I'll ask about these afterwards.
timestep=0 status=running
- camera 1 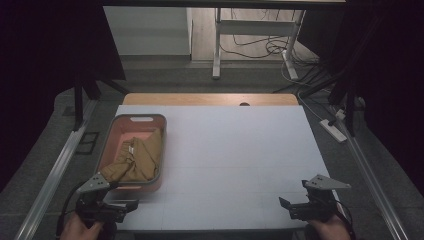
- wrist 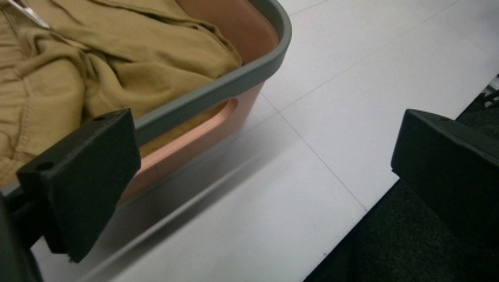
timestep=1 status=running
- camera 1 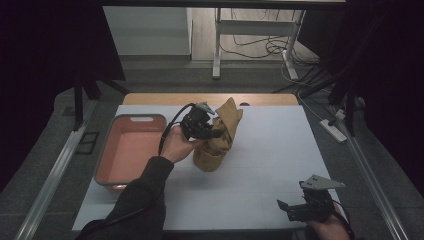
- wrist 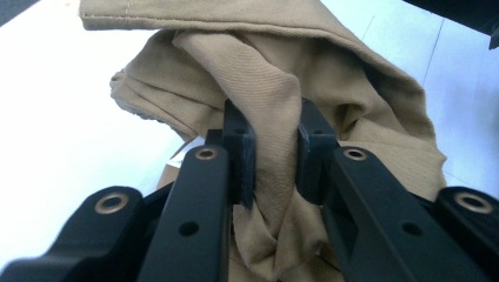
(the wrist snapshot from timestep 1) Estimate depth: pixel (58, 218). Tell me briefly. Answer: 217 millimetres.
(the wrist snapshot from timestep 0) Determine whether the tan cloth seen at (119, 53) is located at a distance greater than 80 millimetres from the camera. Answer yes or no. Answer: yes
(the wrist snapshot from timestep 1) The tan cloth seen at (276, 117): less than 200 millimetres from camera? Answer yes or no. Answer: yes
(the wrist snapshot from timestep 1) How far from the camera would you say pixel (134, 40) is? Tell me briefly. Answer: About 304 millimetres from the camera.
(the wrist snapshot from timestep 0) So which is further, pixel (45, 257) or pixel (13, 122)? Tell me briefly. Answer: Pixel (45, 257) is farther.
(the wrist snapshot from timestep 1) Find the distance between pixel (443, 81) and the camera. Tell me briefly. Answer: Its depth is about 330 millimetres.
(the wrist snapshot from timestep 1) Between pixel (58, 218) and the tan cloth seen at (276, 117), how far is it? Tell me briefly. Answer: About 227 millimetres, straight-line.
